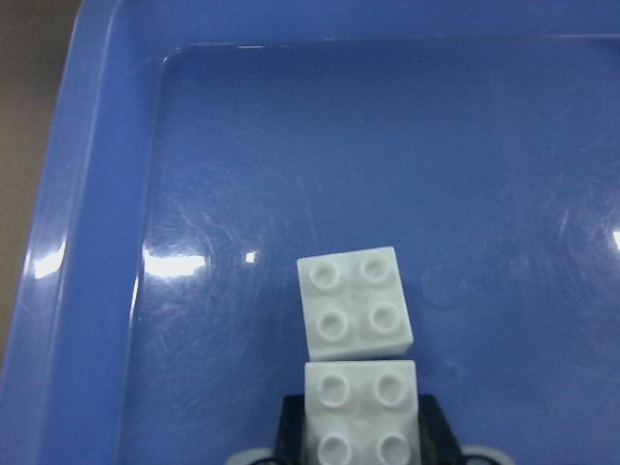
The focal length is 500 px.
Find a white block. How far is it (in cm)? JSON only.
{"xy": [361, 403], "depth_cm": 13.8}
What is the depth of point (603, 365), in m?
0.165
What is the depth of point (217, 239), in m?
0.184
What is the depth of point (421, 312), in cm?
17.3
